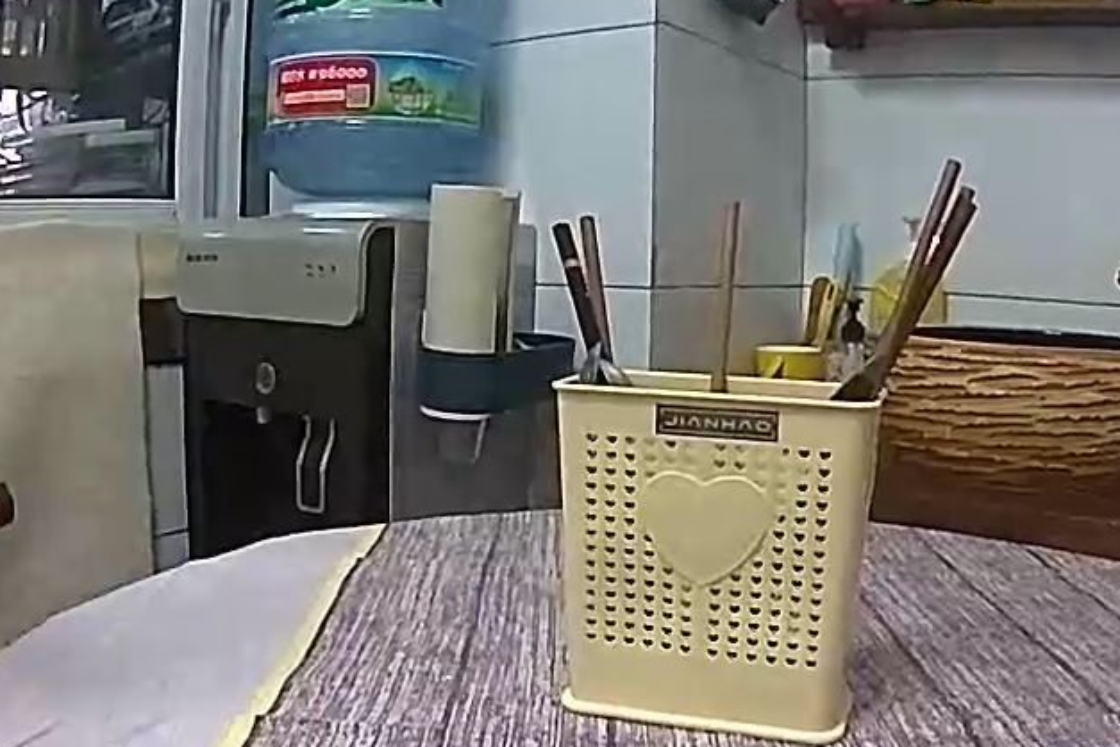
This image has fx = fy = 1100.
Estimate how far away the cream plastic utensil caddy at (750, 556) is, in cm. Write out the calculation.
Actual span ≈ 13.3 cm
Opposite edges: (562, 539), (857, 566)
Span in the image = √((857 − 562)² + (566 − 539)²) = 296 px
Distance = focal length × actual span / span in the image = 1100 × 13.3 / 296 = 49.4 cm
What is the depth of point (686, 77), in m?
1.233
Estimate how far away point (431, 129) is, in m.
1.163
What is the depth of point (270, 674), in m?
0.532
